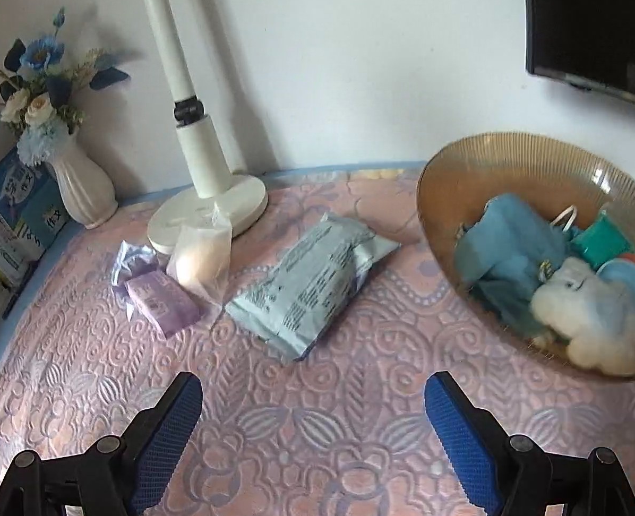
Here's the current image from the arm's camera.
I want to know how far the spot at pixel column 530, row 239 is from the camera. I need it in cm. 19.9cm
I want to know how far the pink floral embossed cloth located at column 308, row 470 is from the camera. I need it in cm. 17.6cm
I want to know how far the spot at pixel column 359, row 464 is from the camera. I need it in cm. 17.4cm
I want to know how far the spot at pixel column 528, row 451 is from the camera. I need it in cm. 5.4cm
I want to know how far the spot at pixel column 323, row 185 is from the camera. I need it in cm. 39.3cm
